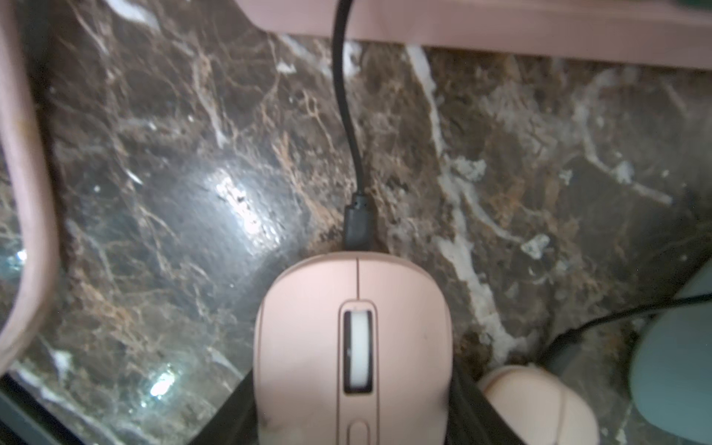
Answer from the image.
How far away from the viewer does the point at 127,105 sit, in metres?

I'd say 0.076 m.

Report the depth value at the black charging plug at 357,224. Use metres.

0.085 m.

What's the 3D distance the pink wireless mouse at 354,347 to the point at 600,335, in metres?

Roughly 0.111 m in a straight line.

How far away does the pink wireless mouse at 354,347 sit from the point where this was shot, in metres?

Estimated at 0.066 m.

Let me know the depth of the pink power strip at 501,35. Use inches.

Somewhere near 3.0 in.

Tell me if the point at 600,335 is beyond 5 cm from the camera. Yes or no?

Yes

